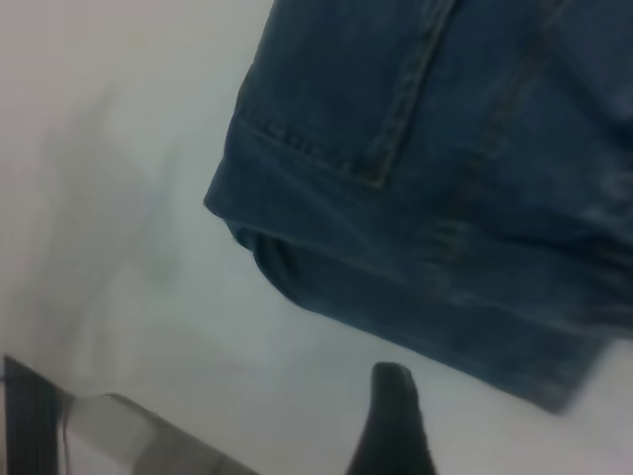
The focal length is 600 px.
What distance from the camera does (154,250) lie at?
0.443 metres

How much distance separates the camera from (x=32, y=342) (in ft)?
1.708

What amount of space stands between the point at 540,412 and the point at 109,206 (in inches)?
13.11

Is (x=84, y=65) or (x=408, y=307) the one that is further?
(x=84, y=65)

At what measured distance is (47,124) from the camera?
1.618ft

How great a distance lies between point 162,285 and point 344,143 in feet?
0.632

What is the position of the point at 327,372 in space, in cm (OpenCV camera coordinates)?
(1.1, 8.1, 37.4)

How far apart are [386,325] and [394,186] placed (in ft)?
0.260

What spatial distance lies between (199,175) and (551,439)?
0.271 meters

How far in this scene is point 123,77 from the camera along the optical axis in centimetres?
44.9

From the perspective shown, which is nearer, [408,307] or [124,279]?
[408,307]

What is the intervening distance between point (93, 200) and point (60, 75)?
0.104m

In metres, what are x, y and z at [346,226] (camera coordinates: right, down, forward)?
(0.019, -0.009, 0.323)

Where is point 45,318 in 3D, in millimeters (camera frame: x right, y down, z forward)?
(-223, 63, 510)

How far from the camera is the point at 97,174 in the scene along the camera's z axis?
0.468 m

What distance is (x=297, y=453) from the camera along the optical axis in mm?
389

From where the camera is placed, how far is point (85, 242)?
48.0 cm

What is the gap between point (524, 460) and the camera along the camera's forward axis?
31.7 centimetres

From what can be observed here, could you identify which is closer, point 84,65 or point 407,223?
point 407,223

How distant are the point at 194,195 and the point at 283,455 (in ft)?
0.608

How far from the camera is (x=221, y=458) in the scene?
0.418 m
